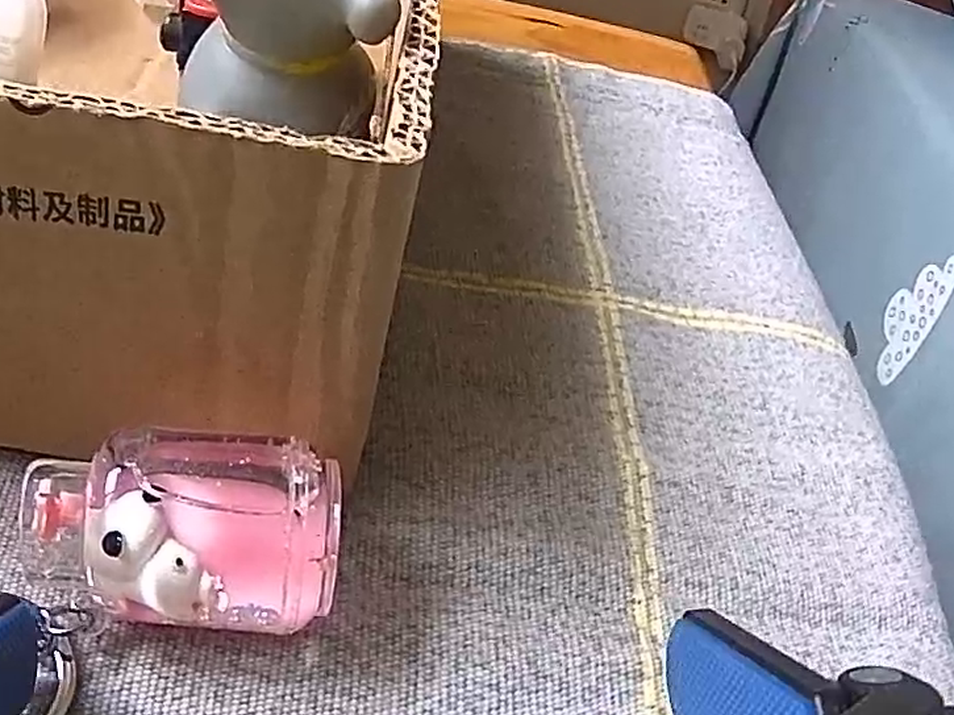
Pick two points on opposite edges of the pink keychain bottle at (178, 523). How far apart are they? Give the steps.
Physical span ≈ 3.1 cm
Endpoints: (171, 624), (186, 432)
Span in pixels = √((186 − 171)² + (624 − 432)²) = 193 px
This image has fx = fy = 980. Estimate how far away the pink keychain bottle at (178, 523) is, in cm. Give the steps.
Depth = focal length × physical span ÷ span in pixels = 980 × 3.1 ÷ 193 = 15.7 cm
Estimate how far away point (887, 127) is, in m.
0.814
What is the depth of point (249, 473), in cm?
15.4
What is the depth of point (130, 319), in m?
0.155
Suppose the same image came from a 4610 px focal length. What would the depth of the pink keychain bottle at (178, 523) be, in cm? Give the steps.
Depth = focal length × physical span ÷ span in pixels = 4610 × 3.1 ÷ 193 = 74.0 cm
